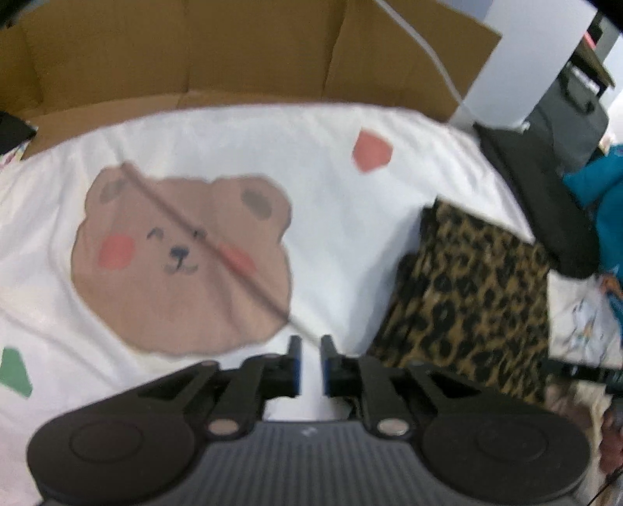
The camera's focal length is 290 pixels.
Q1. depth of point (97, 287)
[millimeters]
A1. 185

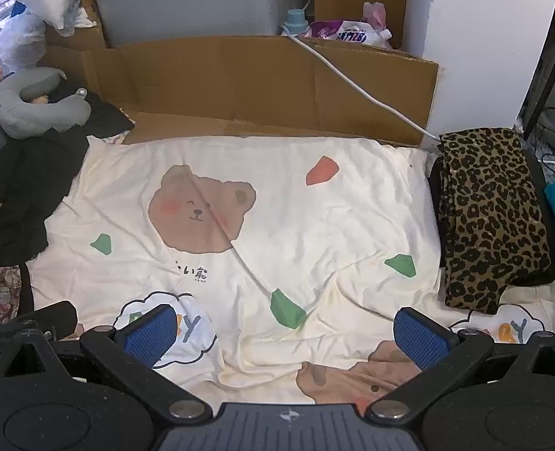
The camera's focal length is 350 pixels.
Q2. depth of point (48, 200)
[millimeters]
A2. 644

